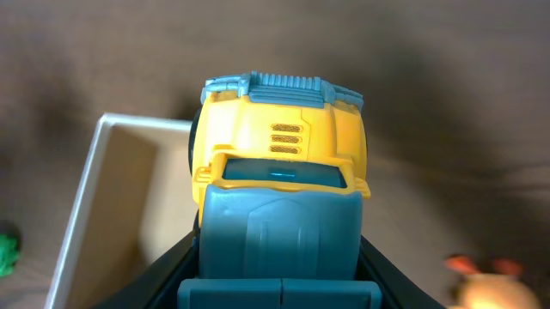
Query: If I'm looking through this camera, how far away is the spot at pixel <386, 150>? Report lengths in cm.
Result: 31.4 centimetres.
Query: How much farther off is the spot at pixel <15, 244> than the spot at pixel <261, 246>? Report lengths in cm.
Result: 24.5 centimetres.
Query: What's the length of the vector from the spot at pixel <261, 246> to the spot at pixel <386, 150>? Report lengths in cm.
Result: 27.7 centimetres.
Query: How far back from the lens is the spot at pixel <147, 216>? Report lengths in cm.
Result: 31.3 centimetres.
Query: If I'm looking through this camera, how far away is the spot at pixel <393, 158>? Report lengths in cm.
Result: 31.2 centimetres.
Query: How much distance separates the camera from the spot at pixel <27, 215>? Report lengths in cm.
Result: 32.4 centimetres.
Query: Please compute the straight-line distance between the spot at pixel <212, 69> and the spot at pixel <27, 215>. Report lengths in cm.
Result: 27.8 centimetres.
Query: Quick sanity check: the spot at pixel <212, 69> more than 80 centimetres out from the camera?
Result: No.
